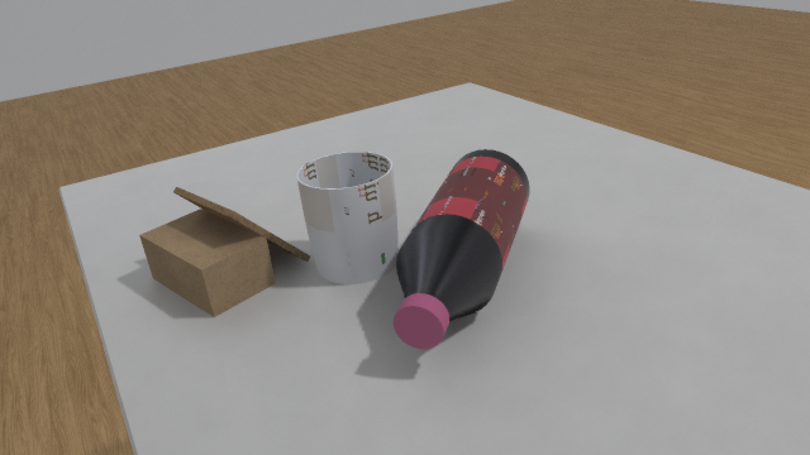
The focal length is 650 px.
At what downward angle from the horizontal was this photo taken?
28°
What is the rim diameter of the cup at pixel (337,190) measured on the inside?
0.067 m
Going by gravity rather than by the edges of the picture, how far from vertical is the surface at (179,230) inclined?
90°
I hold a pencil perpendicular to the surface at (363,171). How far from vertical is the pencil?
90°
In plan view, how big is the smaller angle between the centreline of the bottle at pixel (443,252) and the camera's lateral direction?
72°
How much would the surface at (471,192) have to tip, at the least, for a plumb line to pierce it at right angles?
10°
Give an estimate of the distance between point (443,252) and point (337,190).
0.093 m
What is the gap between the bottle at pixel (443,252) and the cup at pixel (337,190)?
0.020 m
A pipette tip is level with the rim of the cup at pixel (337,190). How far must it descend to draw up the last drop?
0.073 m
